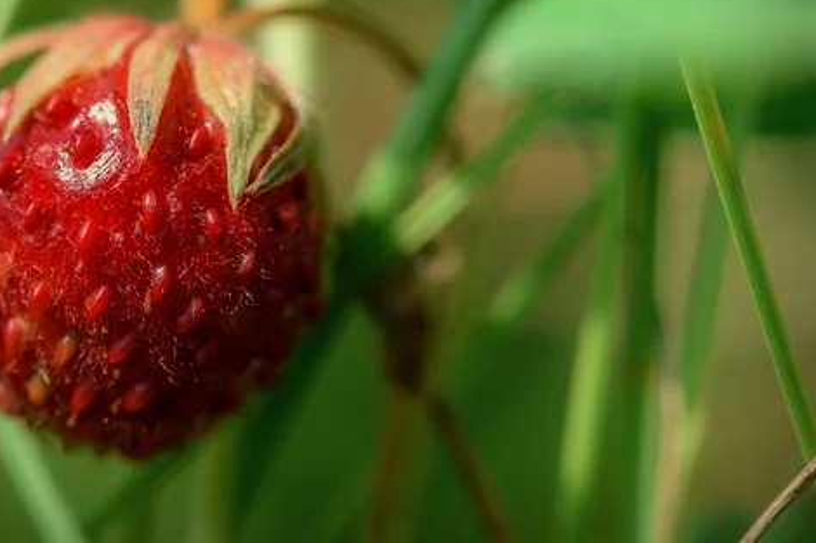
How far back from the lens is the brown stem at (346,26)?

roughly 7.9 centimeters

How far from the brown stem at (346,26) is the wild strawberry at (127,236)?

roughly 1.7 centimeters

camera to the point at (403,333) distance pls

roughly 7.9 centimeters

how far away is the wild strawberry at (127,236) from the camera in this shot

roughly 6.6 centimeters

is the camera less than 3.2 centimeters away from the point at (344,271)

no

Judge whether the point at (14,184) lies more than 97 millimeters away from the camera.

no

